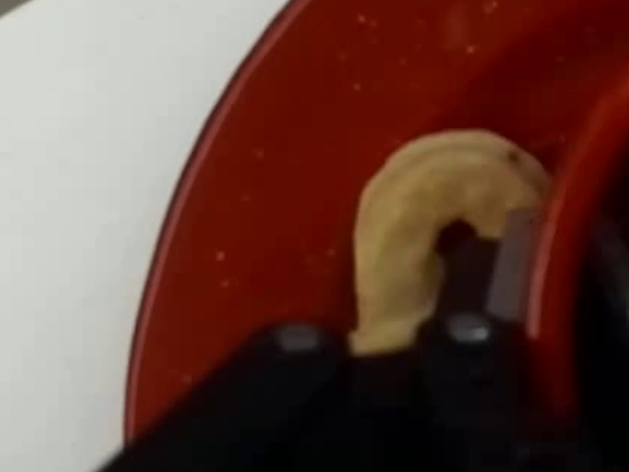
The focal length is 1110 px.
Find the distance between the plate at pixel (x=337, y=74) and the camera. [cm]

18.8 centimeters

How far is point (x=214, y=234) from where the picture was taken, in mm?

195 millimeters

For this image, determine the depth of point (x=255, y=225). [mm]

195 millimeters

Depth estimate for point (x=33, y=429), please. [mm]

250 millimeters

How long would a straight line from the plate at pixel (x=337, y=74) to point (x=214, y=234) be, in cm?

3.5 centimeters

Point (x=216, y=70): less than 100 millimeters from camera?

no

